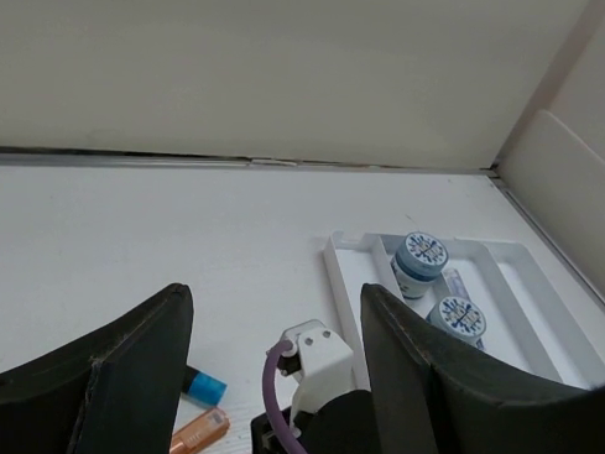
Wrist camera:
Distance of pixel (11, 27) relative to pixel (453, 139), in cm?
75.2 cm

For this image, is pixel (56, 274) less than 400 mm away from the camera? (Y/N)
N

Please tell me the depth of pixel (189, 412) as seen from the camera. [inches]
18.5 in

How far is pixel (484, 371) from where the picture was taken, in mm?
78 mm

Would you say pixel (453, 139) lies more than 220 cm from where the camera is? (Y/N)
N

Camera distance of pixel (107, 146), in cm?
71.2 cm

